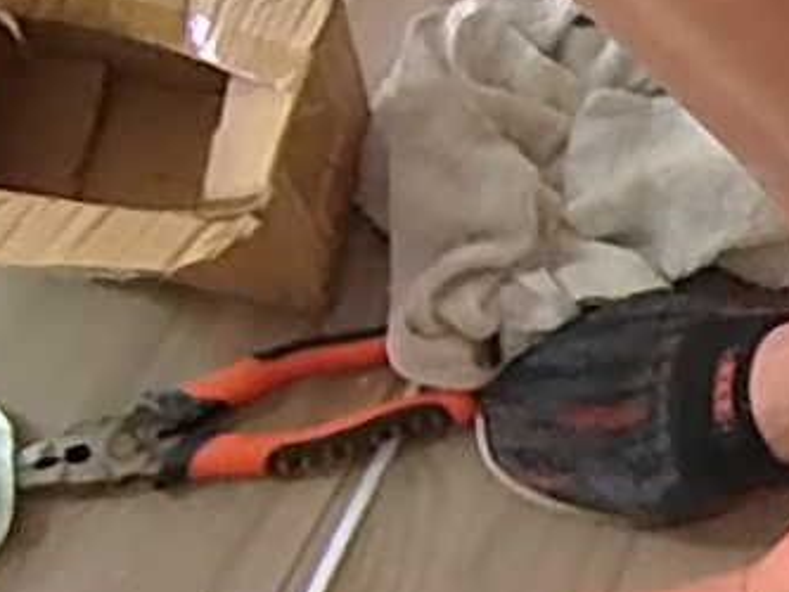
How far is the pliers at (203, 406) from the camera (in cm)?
63.0
